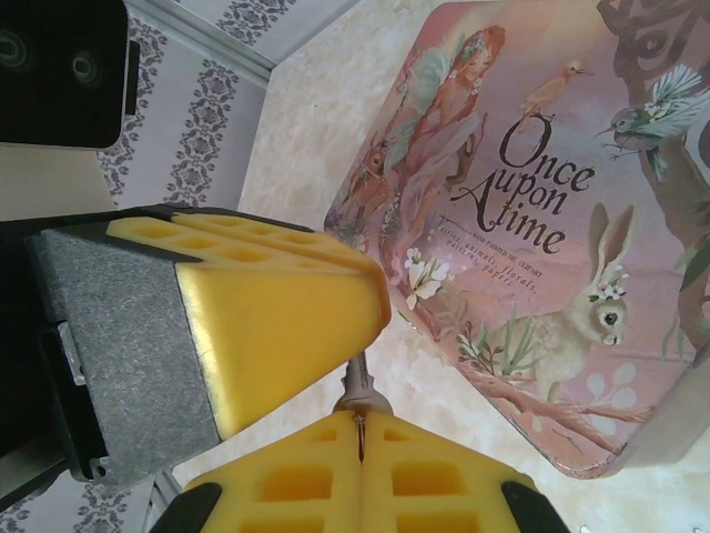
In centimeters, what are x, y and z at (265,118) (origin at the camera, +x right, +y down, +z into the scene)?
(-15.4, -26.3, 74.8)

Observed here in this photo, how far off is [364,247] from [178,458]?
0.212 metres

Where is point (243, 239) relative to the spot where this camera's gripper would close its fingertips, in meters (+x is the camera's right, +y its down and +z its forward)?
(-0.028, -0.043, 0.015)

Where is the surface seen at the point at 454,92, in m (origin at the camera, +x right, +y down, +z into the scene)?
(0.058, -0.105, 0.256)

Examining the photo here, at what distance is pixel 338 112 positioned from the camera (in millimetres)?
544

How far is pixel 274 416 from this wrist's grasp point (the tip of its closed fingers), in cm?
42.7

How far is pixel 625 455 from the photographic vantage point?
0.493 feet

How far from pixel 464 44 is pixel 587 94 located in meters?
0.099

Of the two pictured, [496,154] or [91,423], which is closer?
[91,423]

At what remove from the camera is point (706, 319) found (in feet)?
0.450

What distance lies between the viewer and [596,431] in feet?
0.503

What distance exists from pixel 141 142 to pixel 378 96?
0.453 meters

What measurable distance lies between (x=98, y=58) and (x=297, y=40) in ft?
2.325

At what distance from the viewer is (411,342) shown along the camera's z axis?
35.3 centimetres

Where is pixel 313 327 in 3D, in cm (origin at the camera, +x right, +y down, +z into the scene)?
(-0.8, 1.1, 8.8)

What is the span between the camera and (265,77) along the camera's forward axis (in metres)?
0.833

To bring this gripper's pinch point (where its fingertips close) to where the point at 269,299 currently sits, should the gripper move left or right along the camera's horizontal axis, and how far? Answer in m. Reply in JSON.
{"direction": "left", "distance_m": 0.017}

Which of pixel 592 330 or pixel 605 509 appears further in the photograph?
pixel 605 509

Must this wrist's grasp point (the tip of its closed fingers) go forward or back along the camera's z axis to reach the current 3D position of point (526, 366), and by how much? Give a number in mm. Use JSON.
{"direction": "forward", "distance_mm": 88}

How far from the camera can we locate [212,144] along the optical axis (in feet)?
2.606

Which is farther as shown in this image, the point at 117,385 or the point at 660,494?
the point at 660,494

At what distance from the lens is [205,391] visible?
84 millimetres

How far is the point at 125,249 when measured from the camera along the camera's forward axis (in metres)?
0.084

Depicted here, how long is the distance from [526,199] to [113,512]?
807 mm

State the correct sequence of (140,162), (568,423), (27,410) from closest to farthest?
(27,410) → (568,423) → (140,162)

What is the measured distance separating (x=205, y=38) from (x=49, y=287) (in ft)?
2.672

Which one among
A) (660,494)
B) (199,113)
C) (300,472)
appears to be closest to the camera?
(300,472)
